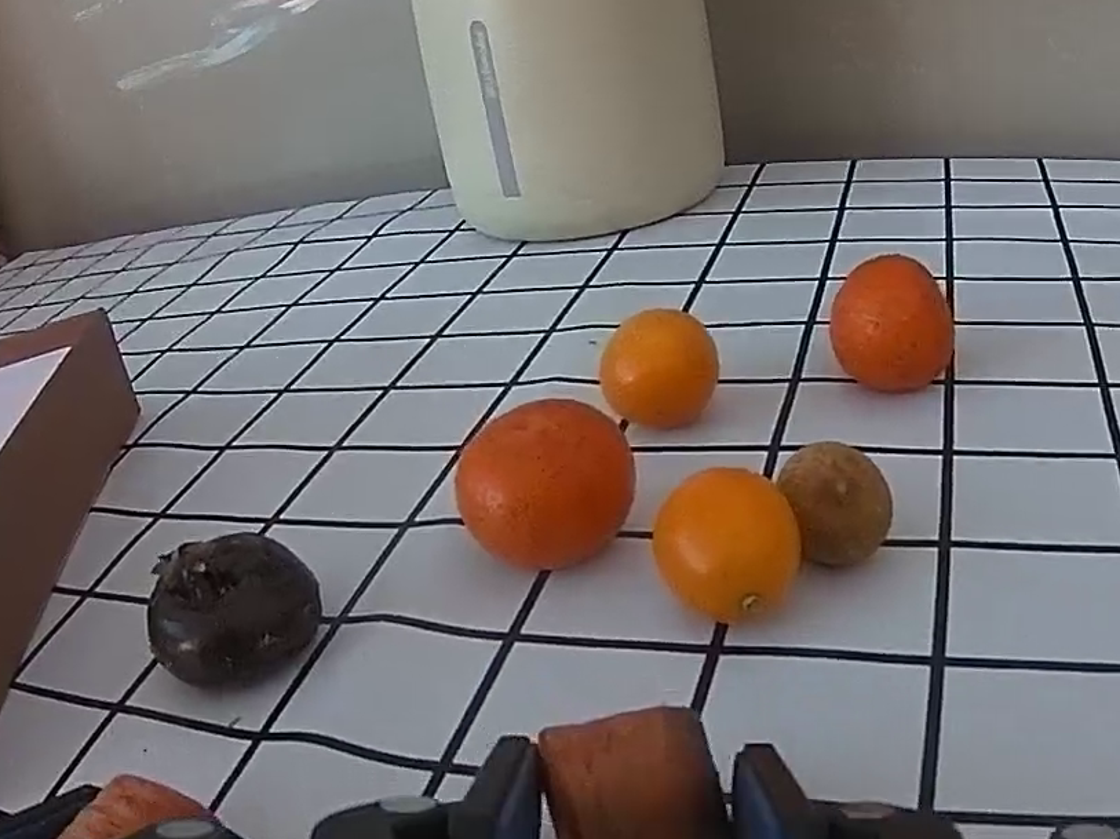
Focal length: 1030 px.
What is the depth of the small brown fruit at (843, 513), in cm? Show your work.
Physical size ≈ 2.7 cm
Opposite edges: (817, 444), (862, 560)
Size in the image = √((862 − 817)² + (560 − 444)²) = 124 px
Distance from the camera = focal length × physical size / size in the image = 1030 × 2.7 / 124 = 22.4 cm
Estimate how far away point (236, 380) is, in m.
0.38
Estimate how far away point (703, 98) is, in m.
0.43
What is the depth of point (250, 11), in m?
0.55
